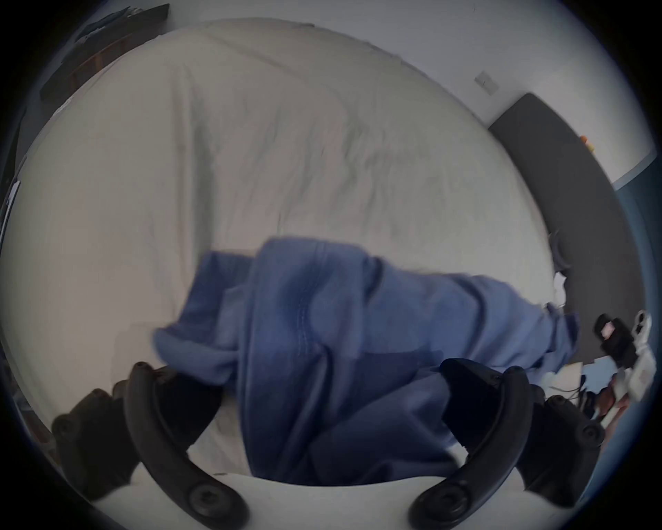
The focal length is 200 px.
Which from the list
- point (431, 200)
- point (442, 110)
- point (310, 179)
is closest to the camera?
point (310, 179)

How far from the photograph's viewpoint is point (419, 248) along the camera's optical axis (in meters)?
0.17

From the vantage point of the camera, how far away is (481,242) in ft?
0.72

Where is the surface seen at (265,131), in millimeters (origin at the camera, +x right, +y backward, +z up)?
(-64, -155, 131)

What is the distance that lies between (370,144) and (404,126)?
0.396 feet

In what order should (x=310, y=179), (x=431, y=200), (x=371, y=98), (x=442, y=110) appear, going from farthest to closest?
(x=442, y=110) → (x=371, y=98) → (x=431, y=200) → (x=310, y=179)

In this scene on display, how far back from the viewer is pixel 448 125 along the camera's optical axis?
35.0cm

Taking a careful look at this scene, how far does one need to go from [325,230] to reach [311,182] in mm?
45

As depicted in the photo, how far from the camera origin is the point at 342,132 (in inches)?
7.24

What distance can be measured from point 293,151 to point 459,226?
20.9cm

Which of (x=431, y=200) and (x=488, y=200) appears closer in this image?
(x=431, y=200)

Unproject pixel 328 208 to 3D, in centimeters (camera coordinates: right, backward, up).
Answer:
(-0.3, -14.9, 4.4)

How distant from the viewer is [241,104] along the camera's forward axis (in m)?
0.15

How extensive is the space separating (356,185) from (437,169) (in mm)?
159

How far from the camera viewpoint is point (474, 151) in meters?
0.36

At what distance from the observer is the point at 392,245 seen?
0.16m

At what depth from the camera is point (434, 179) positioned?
220 millimetres

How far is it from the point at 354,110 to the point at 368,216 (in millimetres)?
178

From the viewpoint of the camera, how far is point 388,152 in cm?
20.0

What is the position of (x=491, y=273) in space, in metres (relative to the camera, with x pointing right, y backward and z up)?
(0.219, -0.210, -0.011)

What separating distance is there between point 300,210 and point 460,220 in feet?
0.67

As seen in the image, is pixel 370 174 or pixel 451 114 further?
pixel 451 114
